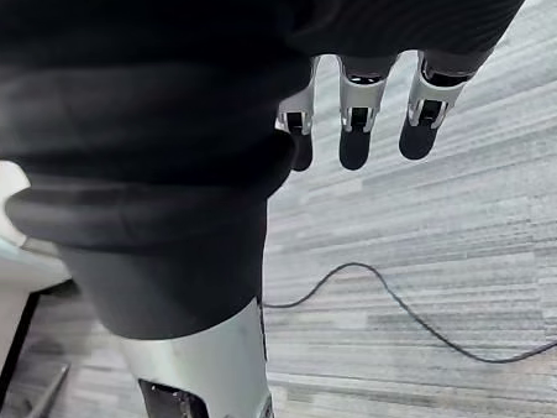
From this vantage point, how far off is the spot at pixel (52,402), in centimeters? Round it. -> About 140 cm from the camera.
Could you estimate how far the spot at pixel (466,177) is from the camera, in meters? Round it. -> Estimated at 0.75 m.
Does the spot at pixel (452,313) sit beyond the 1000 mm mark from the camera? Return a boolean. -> false
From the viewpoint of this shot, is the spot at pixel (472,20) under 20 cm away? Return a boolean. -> true
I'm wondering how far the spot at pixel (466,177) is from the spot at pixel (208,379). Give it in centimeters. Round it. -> Around 79 cm.
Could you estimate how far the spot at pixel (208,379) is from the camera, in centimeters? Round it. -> It's 8 cm away.
